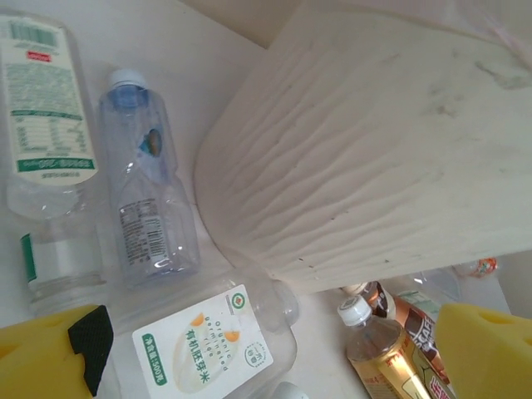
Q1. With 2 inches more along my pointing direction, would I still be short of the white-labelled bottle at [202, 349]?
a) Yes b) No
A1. a

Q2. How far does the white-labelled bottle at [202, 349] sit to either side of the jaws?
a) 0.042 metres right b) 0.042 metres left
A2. b

